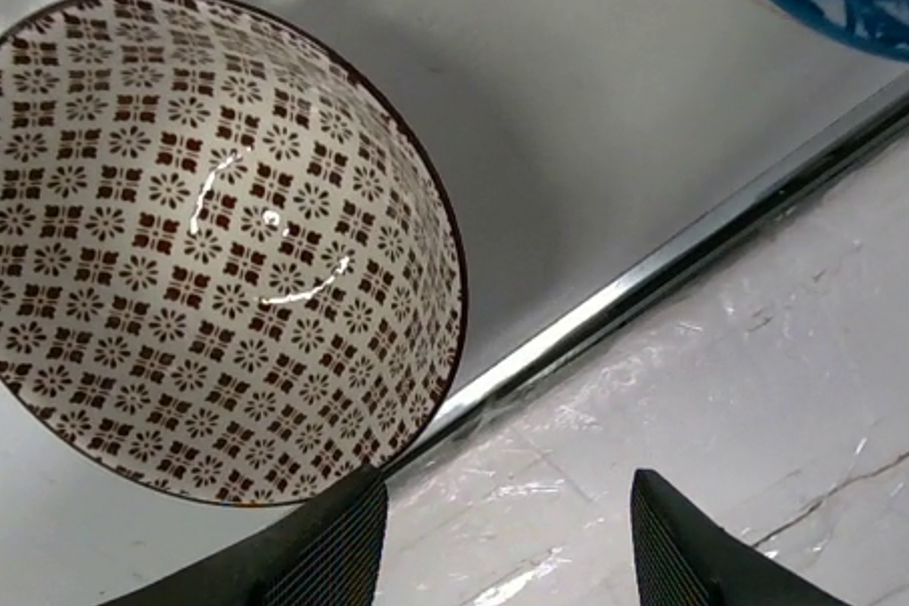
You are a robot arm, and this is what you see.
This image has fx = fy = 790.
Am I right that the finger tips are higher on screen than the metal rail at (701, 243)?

No.

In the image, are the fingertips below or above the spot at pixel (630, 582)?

In the image, the fingertips are above the spot at pixel (630, 582).

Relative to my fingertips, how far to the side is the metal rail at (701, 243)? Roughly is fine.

Best guess: 5 cm to the right.

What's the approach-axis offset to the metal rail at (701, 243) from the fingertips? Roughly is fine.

Estimated 9 cm.

